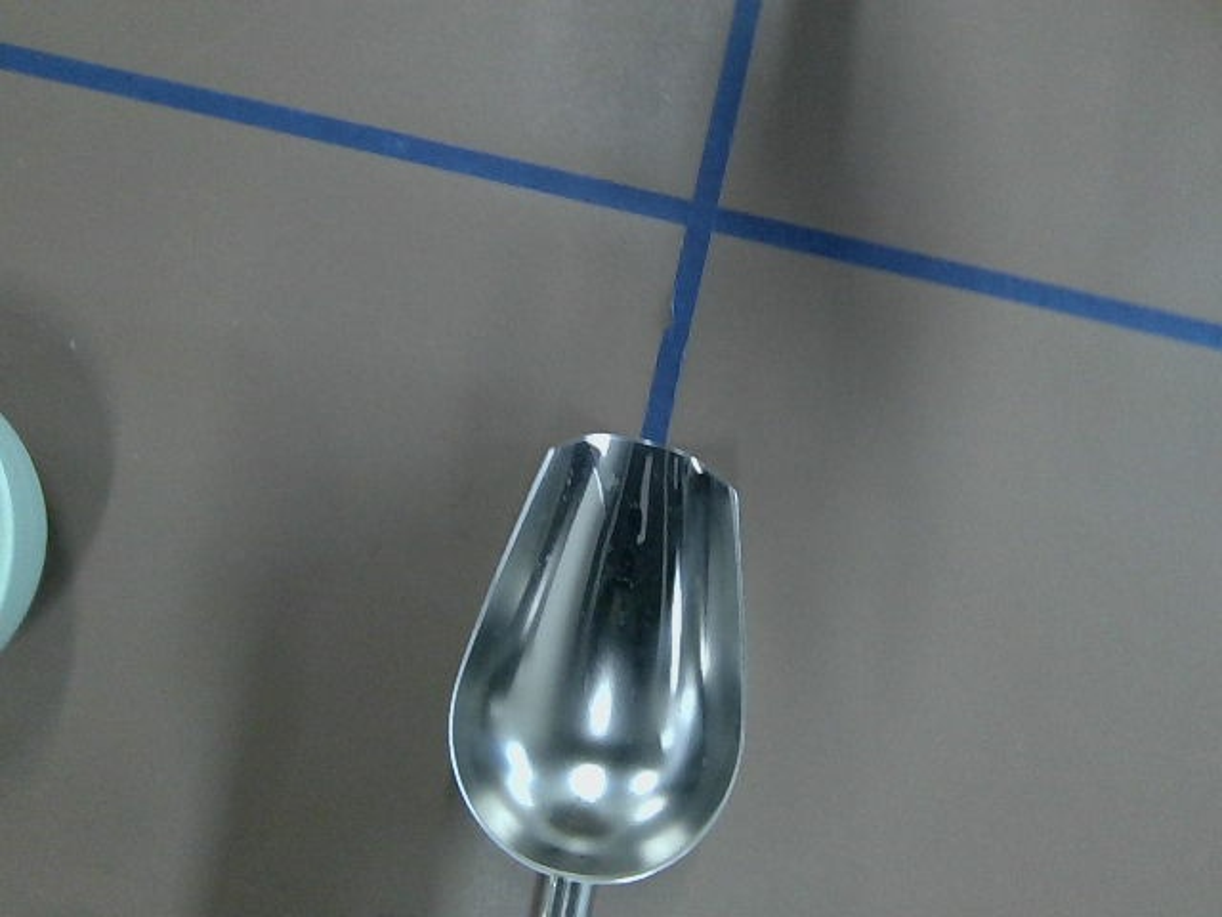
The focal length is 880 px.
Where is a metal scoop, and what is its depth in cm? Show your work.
Location: (596, 711)
Edges: (458, 672), (740, 679)
Apparent size = √((740 − 458)² + (679 − 672)²) = 282 px
Real size ≈ 10.0 cm
Distance = focal length × real size / apparent size = 880 × 10.0 / 282 = 31.2 cm
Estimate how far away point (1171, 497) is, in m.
0.343
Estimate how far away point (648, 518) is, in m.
0.317
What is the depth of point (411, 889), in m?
0.325
